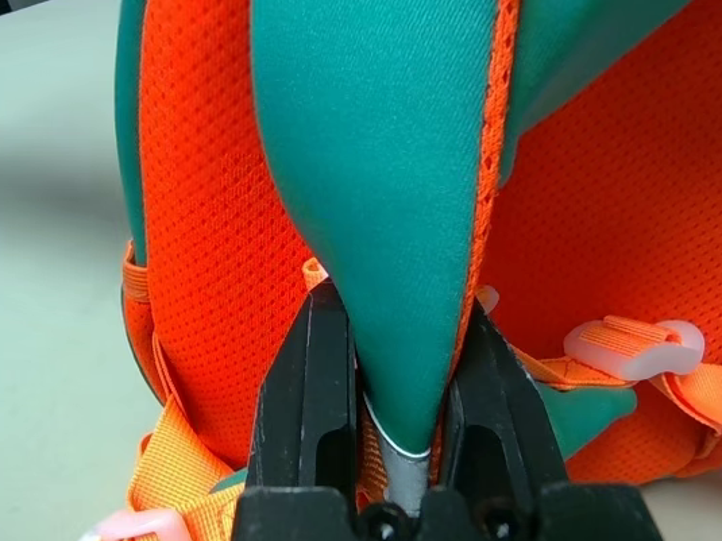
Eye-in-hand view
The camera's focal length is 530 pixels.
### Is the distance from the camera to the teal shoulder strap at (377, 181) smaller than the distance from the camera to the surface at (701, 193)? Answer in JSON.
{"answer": true}

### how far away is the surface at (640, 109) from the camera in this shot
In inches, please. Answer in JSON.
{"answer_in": 4.6}

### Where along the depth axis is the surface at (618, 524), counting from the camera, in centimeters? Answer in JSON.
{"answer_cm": 6.2}

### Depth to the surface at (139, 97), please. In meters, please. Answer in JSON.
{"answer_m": 0.124}

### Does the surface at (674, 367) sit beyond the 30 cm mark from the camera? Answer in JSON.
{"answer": false}

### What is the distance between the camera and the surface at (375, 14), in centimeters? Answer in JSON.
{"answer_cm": 7.4}

